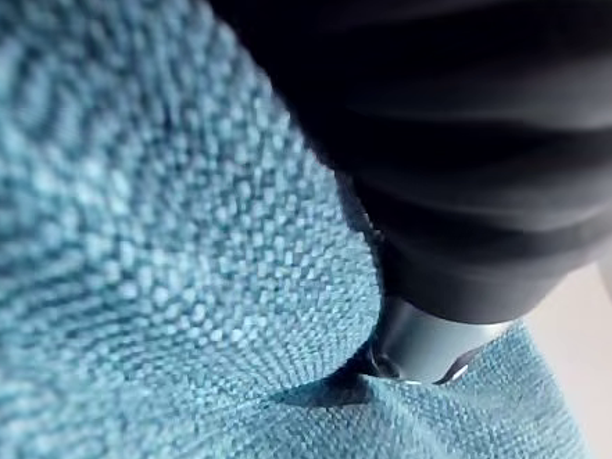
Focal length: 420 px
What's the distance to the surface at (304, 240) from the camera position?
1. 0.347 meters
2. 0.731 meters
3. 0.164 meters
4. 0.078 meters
4
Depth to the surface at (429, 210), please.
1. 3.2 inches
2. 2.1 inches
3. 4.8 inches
1
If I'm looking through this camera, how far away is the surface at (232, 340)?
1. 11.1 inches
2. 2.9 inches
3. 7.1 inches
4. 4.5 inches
2
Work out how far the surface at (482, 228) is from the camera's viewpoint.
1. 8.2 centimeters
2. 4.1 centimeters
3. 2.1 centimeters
1
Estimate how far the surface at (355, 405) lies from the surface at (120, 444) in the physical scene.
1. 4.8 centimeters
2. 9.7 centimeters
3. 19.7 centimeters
1
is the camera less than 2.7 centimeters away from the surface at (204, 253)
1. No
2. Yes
1
